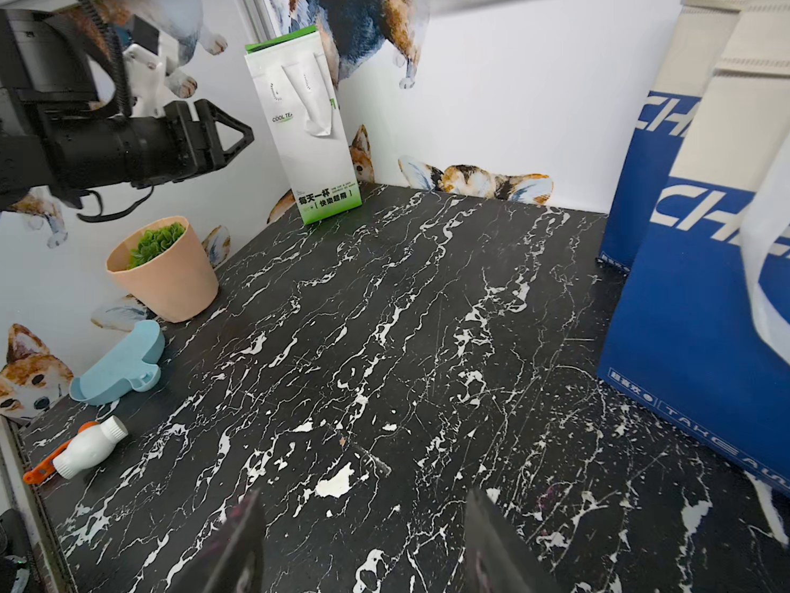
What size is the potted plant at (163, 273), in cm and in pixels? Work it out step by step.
Real span ≈ 16.6 cm
Edges: (139, 230), (189, 318)
Span in pixels = √((189 - 139)² + (318 - 230)²) = 101 px
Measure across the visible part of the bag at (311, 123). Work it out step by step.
Real span ≈ 11.8 cm
Edges: (272, 136), (340, 115)
Span in pixels = √((340 - 272)² + (136 - 115)²) = 71 px
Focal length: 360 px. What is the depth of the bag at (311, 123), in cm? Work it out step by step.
Distance = focal length · real span / span in pixels = 360 · 11.8 / 71 = 59.8 cm
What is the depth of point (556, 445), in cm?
31.9
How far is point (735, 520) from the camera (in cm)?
25.5
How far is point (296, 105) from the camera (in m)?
0.577
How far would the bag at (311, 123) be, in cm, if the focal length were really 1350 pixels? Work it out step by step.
Distance = focal length · real span / span in pixels = 1350 · 11.8 / 71 = 224.4 cm
